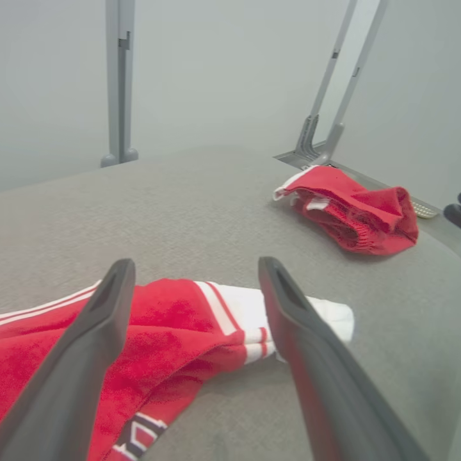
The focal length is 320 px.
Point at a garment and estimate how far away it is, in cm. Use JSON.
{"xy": [366, 216], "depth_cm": 35.1}
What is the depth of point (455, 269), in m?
0.411
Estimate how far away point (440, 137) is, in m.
1.023
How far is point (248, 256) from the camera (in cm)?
34.0
